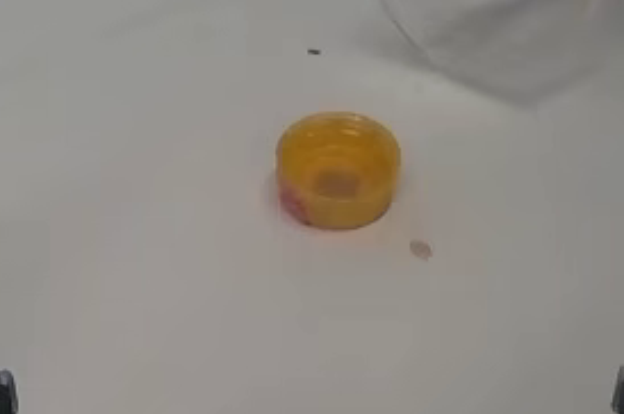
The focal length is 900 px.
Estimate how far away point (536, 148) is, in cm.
23.0
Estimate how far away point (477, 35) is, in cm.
26.0
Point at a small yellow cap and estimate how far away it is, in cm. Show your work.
Position in the image: (340, 158)
Edges: (276, 170), (397, 170)
Size in pixels = 397 − 276 = 121 px
Physical size ≈ 2.8 cm
Depth = focal length × physical size / size in pixels = 900 × 2.8 / 121 = 20.8 cm
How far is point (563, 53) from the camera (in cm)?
25.4
